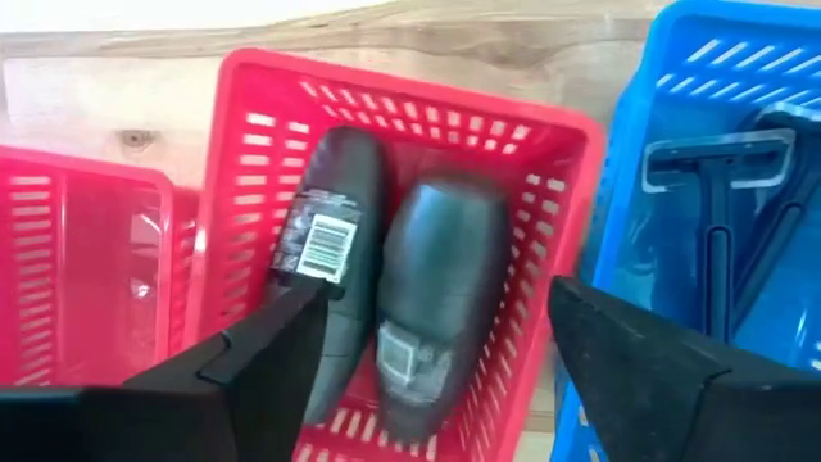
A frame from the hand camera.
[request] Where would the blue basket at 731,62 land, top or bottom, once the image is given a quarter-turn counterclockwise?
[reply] top
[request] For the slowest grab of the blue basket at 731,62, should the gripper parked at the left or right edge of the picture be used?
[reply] left
